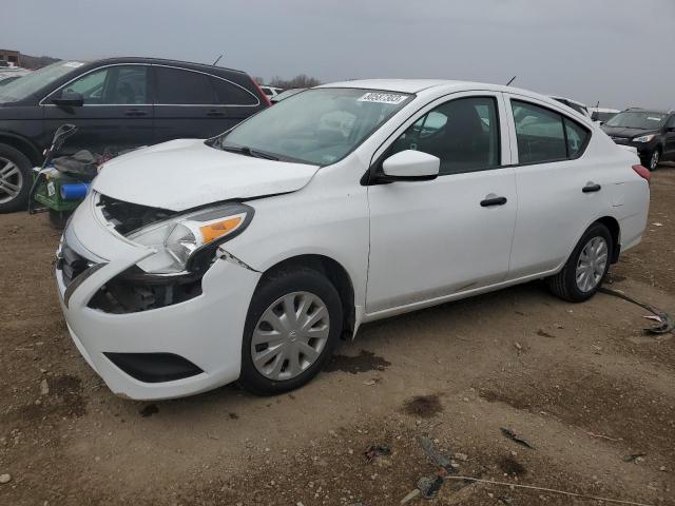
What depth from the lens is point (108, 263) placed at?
2.64 meters

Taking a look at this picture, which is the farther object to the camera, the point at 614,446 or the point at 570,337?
the point at 570,337

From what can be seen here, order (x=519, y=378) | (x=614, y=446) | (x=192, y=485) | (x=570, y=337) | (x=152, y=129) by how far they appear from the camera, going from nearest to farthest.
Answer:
(x=192, y=485) → (x=614, y=446) → (x=519, y=378) → (x=570, y=337) → (x=152, y=129)

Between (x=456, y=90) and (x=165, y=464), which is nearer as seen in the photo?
(x=165, y=464)

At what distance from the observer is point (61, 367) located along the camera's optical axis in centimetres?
330

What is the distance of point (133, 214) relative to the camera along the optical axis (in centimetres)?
301

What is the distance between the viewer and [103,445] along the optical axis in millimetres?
2695

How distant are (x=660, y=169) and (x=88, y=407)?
16.8 meters

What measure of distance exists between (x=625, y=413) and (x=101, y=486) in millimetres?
2747

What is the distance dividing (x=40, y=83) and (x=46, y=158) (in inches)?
49.3

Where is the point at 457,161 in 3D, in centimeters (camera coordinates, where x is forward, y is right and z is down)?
(372, 76, -58)

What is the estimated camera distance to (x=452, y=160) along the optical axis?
145 inches

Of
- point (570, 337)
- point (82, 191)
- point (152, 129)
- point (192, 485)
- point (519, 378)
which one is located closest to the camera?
point (192, 485)

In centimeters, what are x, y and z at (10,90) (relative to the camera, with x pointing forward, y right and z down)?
(696, -391, -195)

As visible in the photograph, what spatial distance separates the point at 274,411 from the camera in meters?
3.00

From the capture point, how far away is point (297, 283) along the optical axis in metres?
2.96

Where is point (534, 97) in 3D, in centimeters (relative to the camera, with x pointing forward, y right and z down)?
(431, 145, -115)

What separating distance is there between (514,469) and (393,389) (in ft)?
2.69

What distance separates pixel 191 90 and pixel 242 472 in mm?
5633

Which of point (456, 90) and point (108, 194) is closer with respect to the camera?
point (108, 194)

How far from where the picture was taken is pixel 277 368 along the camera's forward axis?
3033 millimetres

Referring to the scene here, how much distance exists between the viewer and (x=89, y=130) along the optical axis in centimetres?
659

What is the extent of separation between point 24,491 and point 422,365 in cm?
221
